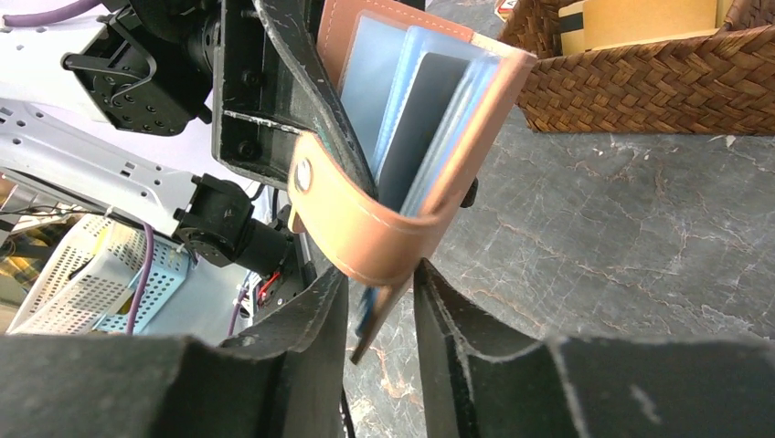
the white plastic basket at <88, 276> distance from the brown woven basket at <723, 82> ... 87 cm
